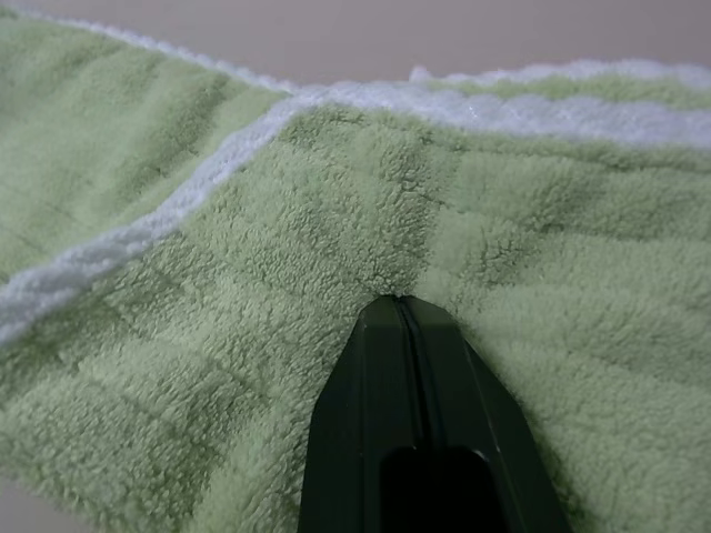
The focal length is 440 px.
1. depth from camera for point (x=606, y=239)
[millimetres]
83 millimetres
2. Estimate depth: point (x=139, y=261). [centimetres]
9.1 centimetres
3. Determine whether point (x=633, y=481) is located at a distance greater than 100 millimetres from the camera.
no
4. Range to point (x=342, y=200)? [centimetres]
9.6 centimetres
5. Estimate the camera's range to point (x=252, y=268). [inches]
3.7 inches
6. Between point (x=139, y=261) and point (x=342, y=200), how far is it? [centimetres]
4.4 centimetres
